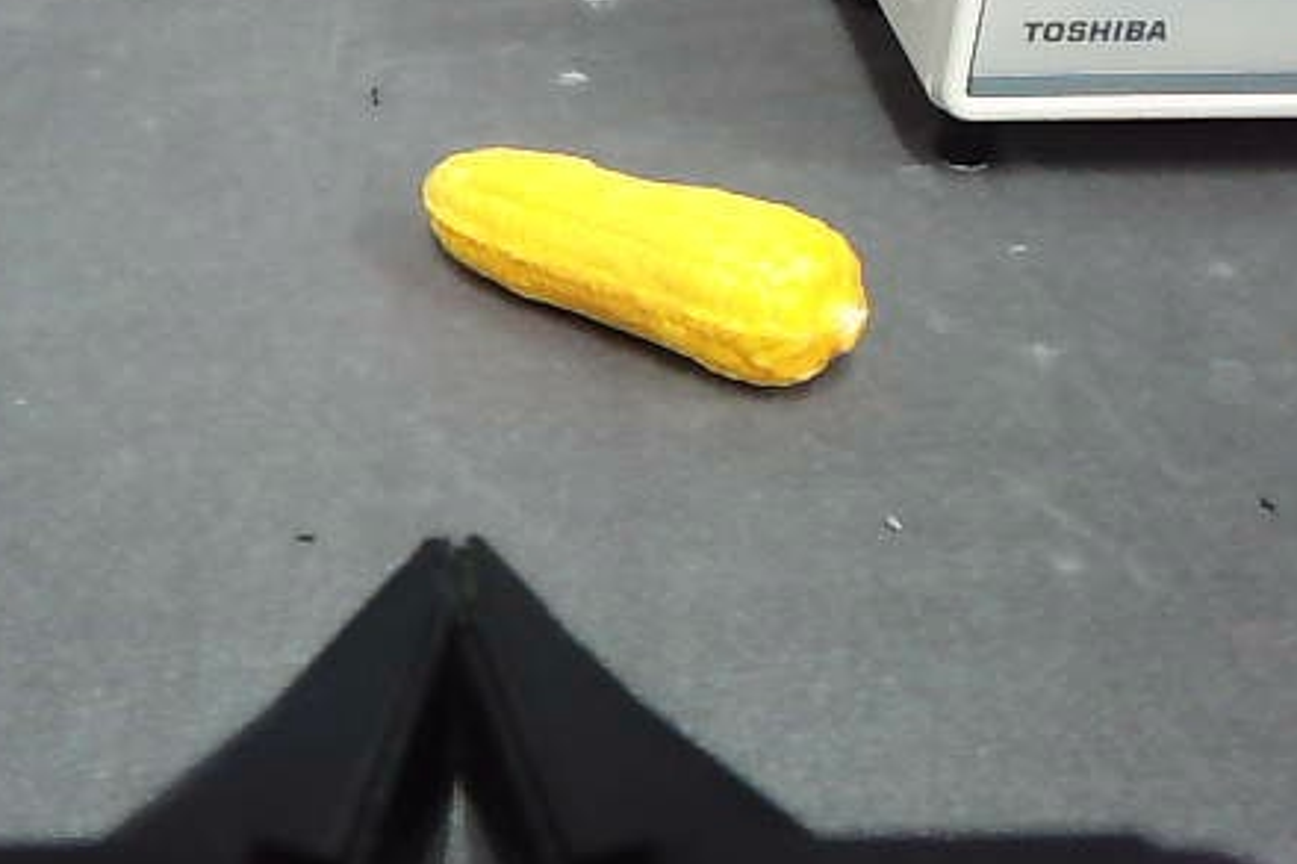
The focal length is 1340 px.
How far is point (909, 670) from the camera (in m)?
0.270
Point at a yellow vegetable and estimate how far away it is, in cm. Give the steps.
Pixel: (741, 281)
Edge pixels: (620, 328), (667, 185)
Size in the image = √((667 − 620)² + (328 − 185)²) = 151 px
True size ≈ 4.0 cm
Distance = focal length × true size ÷ size in the image = 1340 × 4.0 ÷ 151 = 35.5 cm
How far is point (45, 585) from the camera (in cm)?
30.3
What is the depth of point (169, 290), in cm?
40.6
